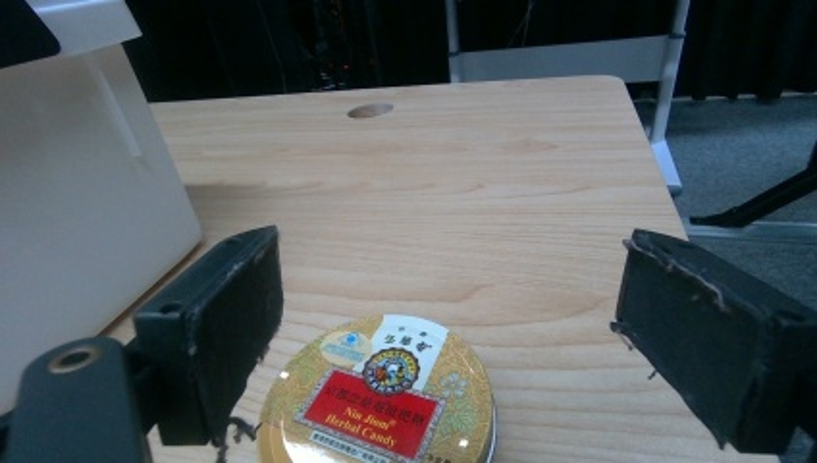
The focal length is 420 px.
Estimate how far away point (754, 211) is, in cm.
107.3
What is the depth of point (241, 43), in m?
1.787
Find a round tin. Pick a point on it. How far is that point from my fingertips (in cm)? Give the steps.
Where the fingertips would meet: at (441, 255), depth ≈ 11.2 cm
Round tin: at (378, 398), depth ≈ 12.5 cm
Forward = object depth - fingertip depth = 12.5 - 11.2 = 1.3 cm
Right of the fingertips ≈ -1.8 cm
Down from the fingertips ≈ 4.3 cm
Distance = sqrt(forward^2 + right^2 + down^2) = sqrt(1.3^2 + (-1.8)^2 + 4.3^2) = 4.8 cm
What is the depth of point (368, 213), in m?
0.264
